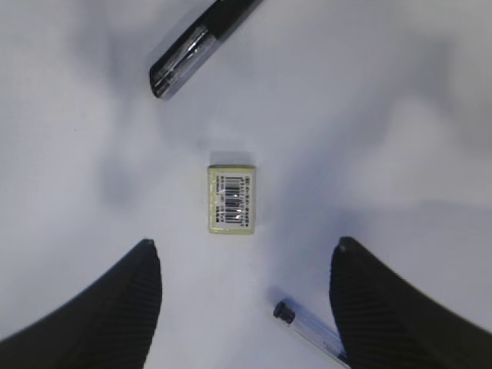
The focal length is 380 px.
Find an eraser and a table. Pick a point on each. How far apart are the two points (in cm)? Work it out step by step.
Eraser: at (231, 198), depth ≈ 17.4 cm
Table: at (400, 153), depth ≈ 17.6 cm
Gap in the image plane ≈ 8.1 cm
Depth gap = 17.6 − 17.4 = 0.2 cm
Straight-line distance = √(gap in the image plane² + depth gap²) = √(8.1² + 0.2²) = 8.1 cm
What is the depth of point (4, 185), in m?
0.19
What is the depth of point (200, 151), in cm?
18.3
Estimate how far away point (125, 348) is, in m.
0.09
